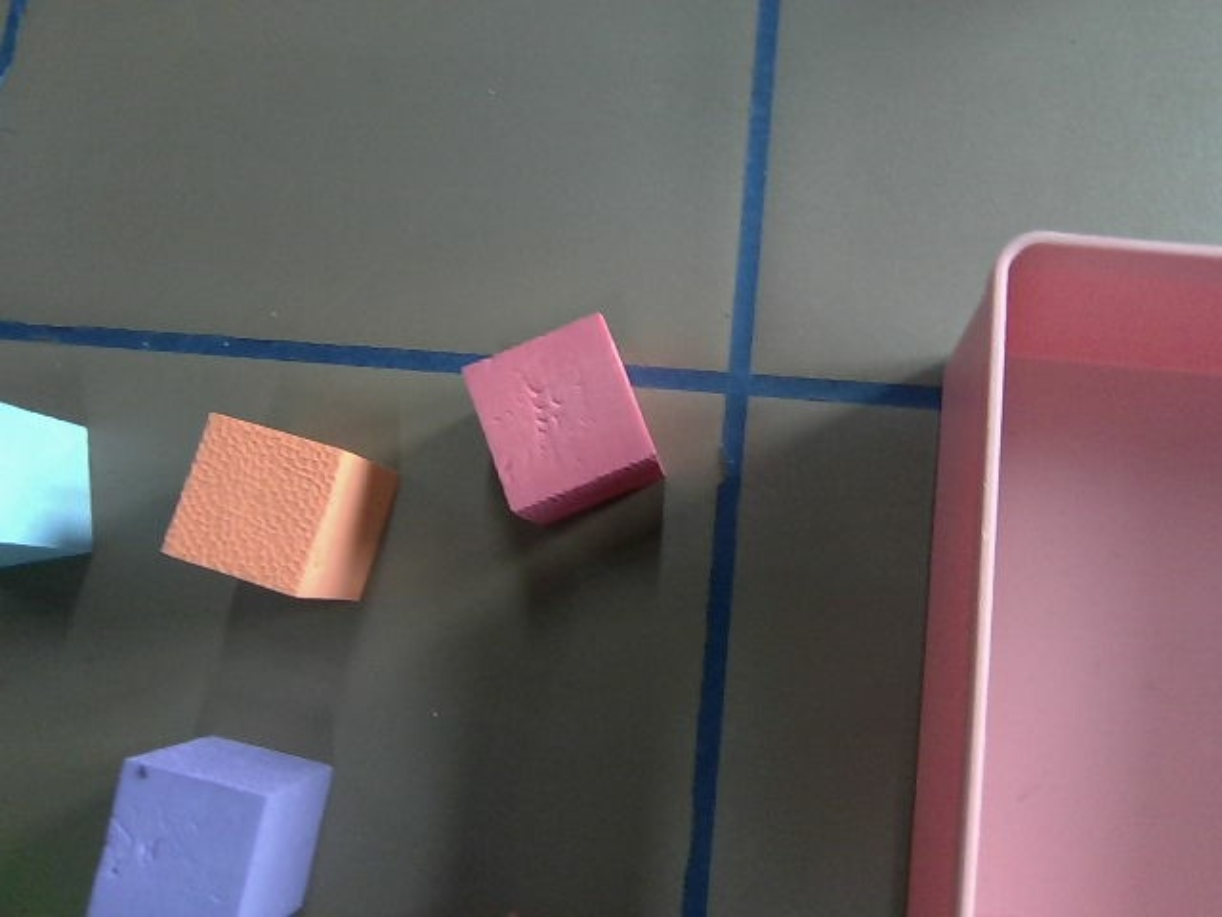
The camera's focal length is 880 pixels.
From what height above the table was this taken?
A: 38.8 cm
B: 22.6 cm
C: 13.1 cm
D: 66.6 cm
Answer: A
